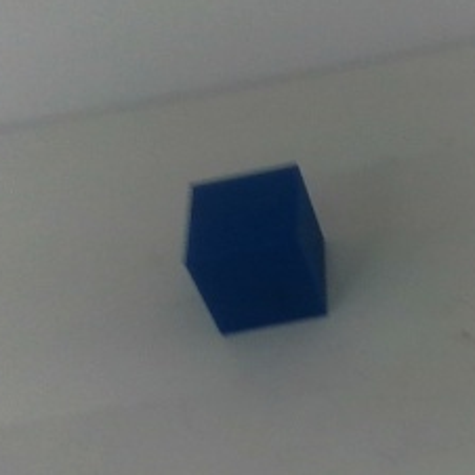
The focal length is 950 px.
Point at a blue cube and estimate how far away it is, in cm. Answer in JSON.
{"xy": [253, 242], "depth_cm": 39.2}
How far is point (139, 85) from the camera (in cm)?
57.7
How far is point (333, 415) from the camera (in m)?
0.388
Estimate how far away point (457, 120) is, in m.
0.501
